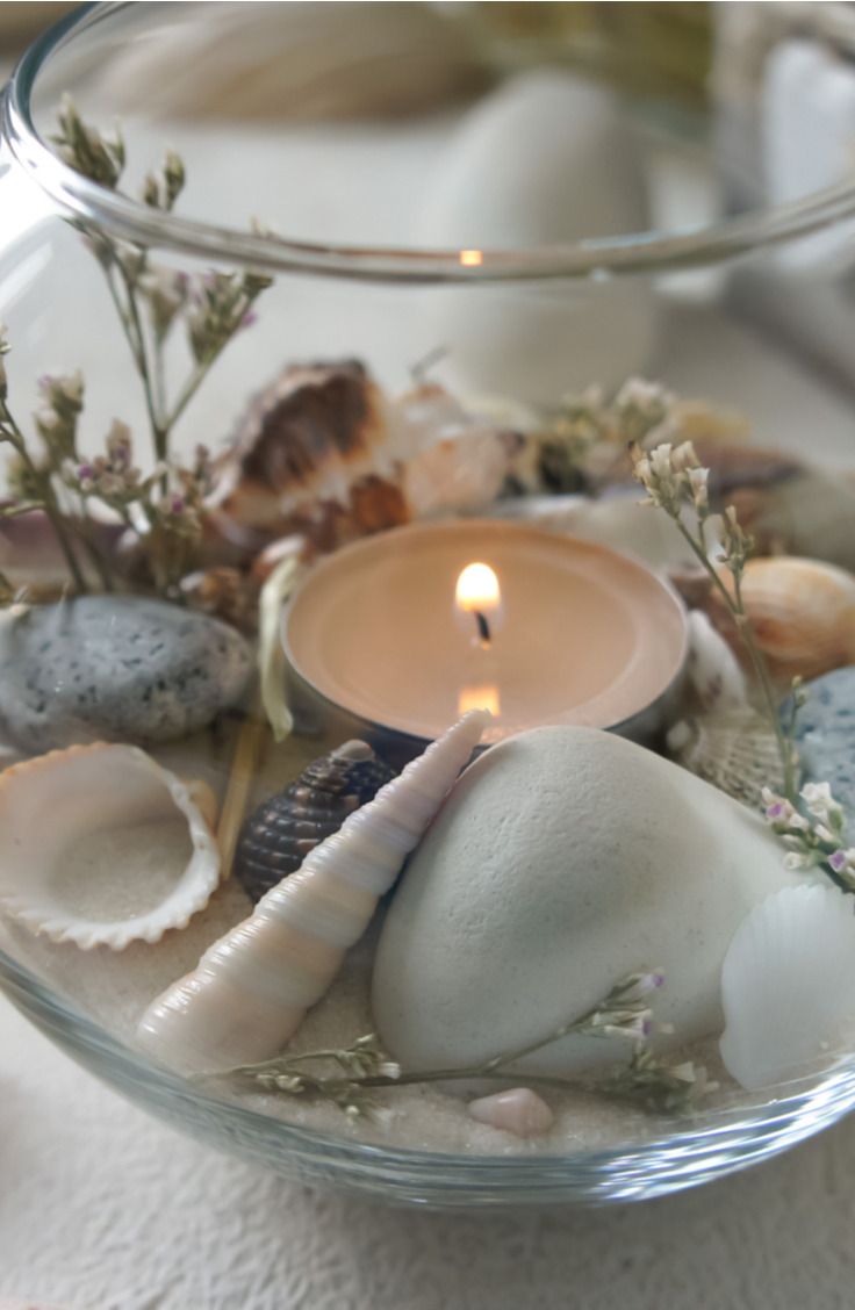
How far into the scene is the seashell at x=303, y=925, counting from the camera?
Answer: Approx. 6.7 in
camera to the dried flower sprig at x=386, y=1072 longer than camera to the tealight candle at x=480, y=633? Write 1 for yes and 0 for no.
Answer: 0
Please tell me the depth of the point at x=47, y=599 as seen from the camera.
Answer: Approx. 7.9 in
